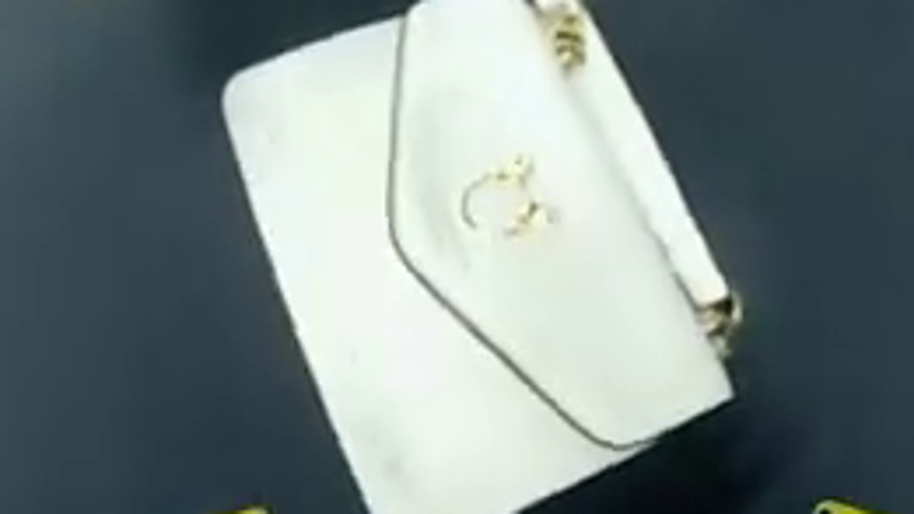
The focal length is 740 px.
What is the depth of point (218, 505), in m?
0.290
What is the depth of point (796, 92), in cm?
33.5
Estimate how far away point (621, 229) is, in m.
0.261
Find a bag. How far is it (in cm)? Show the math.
Pixel: (485, 257)
Edge pixels: (296, 330), (624, 181)
Span in pixels = √((624 − 296)² + (330 − 181)²) = 360 px
Real span ≈ 13.0 cm
Depth = focal length × real span / span in pixels = 740 × 13.0 / 360 = 26.7 cm
